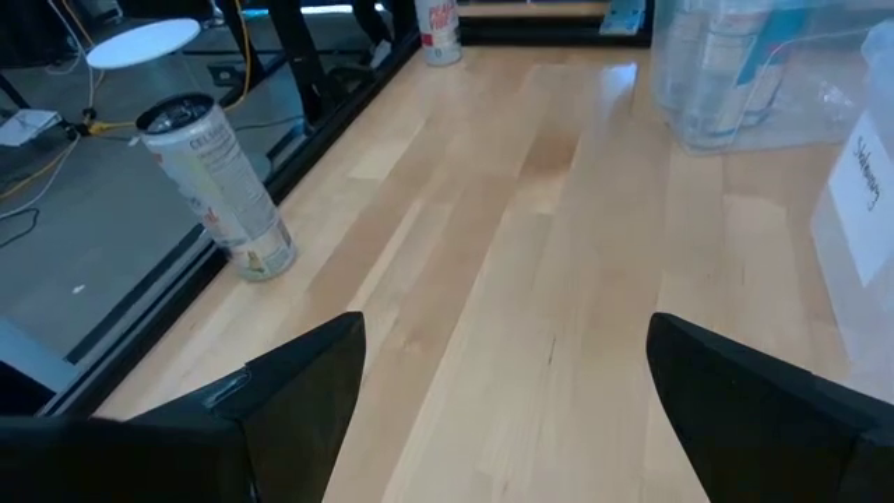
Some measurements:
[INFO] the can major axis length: 160 mm
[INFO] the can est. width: 56 mm
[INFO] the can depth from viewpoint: 331 mm
